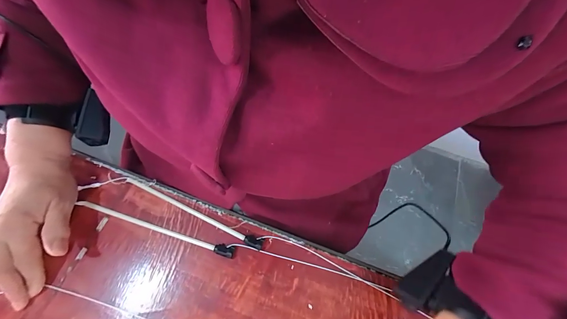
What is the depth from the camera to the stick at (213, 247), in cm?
32.5
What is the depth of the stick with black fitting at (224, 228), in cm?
33.6
